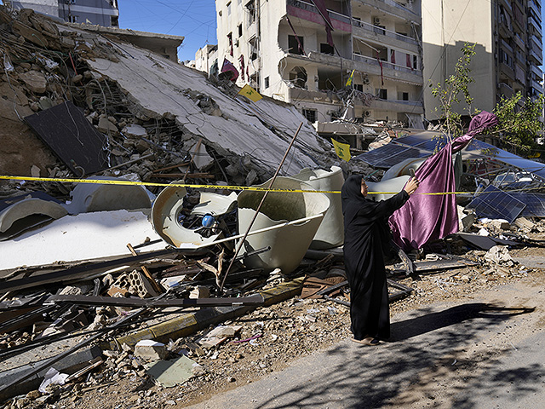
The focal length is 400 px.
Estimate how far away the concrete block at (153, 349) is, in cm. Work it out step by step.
Edges: (134, 347), (167, 353)
True size ≈ 27.7 cm
Size in the image = √((167 - 134)² + (353 - 347)²) = 34 px
Distance = focal length · true size / size in the image = 400 · 27.7 / 34 = 325.9 cm
